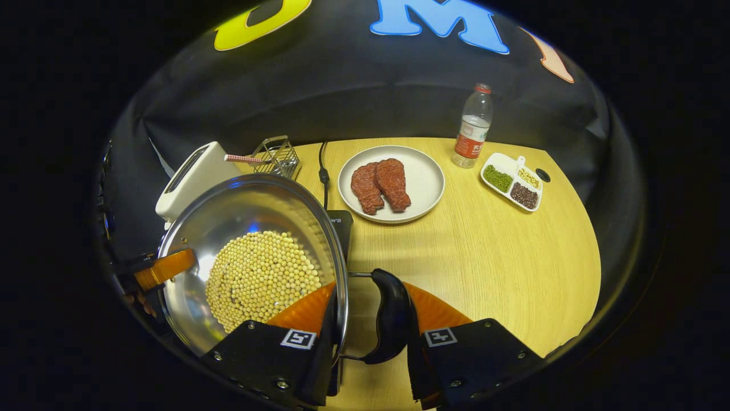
Let me know whether the cooktop located at 340,222 is farther from the camera than 60 centimetres. (Y/N)
N
Let me know whether the point at 332,244 is farther from the camera than 6 centimetres. (Y/N)
Y
Let me know whether the wooden table located at 485,257 is farther from the camera than 12 centimetres. (Y/N)
Y
Let me know whether the pot located at 245,211 is farther from the camera than 8 centimetres. (Y/N)
Y
Let me know whether the divided bean dish located at 511,179 is farther from the camera than 60 centimetres. (Y/N)
N
Let me know whether the plate located at 425,182 is farther from the camera than 10 centimetres. (Y/N)
Y
